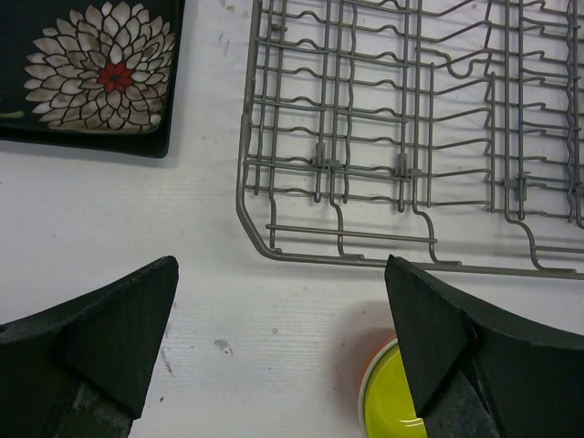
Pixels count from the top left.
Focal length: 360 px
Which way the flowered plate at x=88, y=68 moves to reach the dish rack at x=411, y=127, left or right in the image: right.
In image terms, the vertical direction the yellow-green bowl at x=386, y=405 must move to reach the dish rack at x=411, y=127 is up.
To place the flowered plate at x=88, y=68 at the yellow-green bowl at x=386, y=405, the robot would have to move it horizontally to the right in the image.
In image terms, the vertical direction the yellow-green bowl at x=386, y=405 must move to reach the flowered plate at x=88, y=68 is up.
